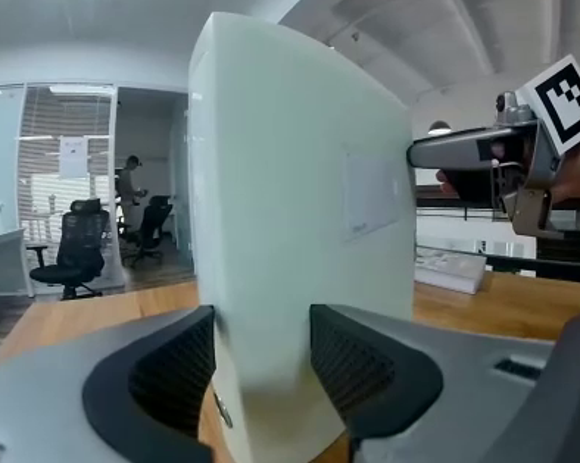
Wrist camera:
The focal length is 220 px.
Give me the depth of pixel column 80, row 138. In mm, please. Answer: 1565 millimeters
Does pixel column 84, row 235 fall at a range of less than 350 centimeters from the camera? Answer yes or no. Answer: Yes
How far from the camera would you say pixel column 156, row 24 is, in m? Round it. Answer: 1.71 meters
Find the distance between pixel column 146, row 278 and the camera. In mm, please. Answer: 2357 millimeters
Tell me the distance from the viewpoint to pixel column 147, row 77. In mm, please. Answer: 1846 millimeters
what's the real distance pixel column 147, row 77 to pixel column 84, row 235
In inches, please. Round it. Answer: 74 inches
